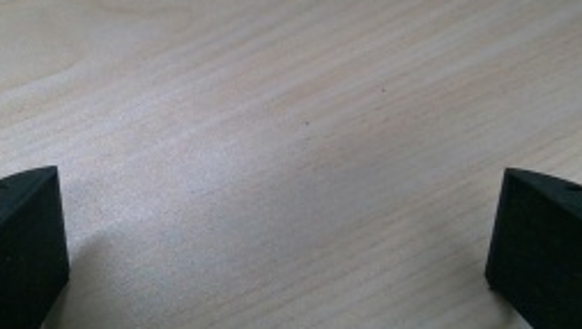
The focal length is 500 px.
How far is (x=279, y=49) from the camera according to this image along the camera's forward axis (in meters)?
0.170

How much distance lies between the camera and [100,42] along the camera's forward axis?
164 mm

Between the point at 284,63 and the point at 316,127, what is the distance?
27 millimetres

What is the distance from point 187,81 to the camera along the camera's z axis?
0.532ft

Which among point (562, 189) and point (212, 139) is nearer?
point (562, 189)

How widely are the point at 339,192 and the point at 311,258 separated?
0.022 metres

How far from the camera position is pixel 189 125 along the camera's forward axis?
0.508ft

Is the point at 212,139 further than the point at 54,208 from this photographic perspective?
Yes

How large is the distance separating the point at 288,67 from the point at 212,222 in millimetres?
59

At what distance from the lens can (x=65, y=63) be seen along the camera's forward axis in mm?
158

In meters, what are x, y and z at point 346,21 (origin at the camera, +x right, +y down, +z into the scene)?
(0.019, -0.050, 0.179)

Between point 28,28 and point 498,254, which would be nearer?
point 498,254

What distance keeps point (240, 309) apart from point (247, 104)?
0.065 m

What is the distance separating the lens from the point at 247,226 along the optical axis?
0.462 ft

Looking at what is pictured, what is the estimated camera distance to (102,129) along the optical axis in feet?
0.486

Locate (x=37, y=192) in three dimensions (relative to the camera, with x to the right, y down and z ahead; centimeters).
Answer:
(-4.7, 0.5, 8.7)

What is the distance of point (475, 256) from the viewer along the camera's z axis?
0.147 meters

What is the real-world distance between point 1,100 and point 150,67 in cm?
4.9

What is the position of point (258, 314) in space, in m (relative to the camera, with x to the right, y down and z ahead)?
(-0.009, 0.039, 0.131)

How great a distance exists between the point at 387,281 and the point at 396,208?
0.022m

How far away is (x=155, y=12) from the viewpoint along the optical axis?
0.173 m
